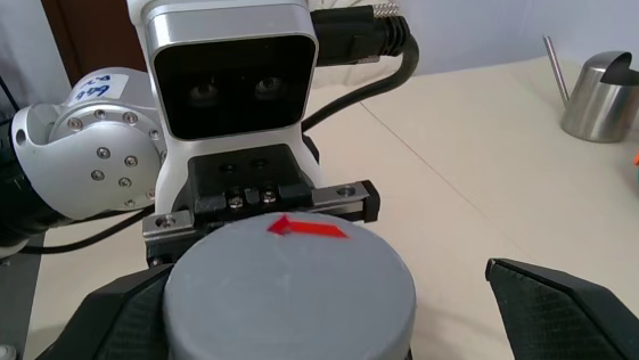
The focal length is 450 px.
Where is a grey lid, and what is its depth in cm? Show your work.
Pixel: (288, 324)
Edge pixels: (164, 313), (414, 313)
Size in pixels = 414 - 164 = 250 px
Actual size: about 4.6 cm
Distance from the camera = focal length * actual size / size in pixels = 450 * 4.6 / 250 = 8.3 cm
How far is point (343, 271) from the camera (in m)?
0.09
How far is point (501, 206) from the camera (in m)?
0.44
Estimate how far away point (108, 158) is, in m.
0.20
